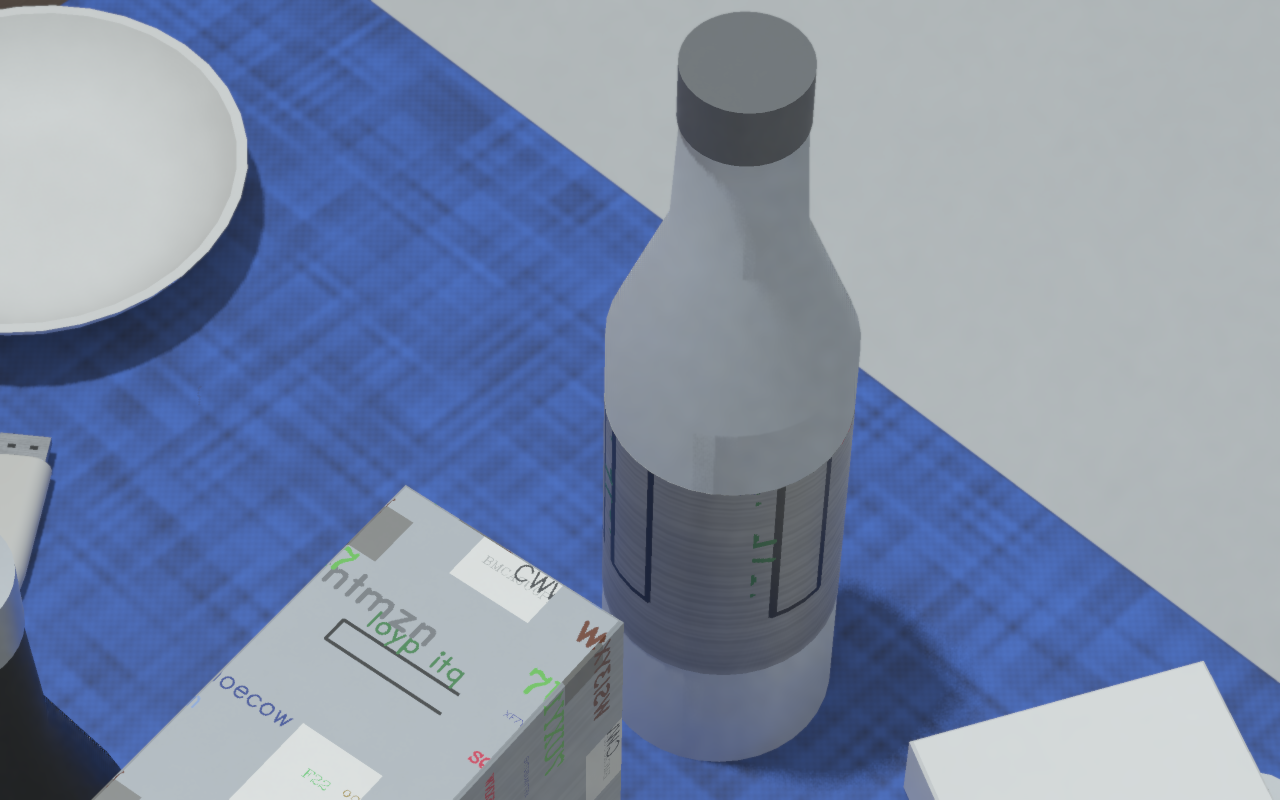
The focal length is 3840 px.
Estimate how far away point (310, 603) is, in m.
0.760
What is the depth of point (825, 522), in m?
0.926
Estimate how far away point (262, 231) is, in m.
1.098
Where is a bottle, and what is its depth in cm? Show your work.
Location: (730, 414)
Endpoints: (605, 384), (856, 388)
Span in the image = √((856 - 605)² + (388 - 384)²) = 251 px
Actual span ≈ 5.9 cm
Depth = focal length × actual span / span in the image = 3840 × 5.9 / 251 = 90.3 cm
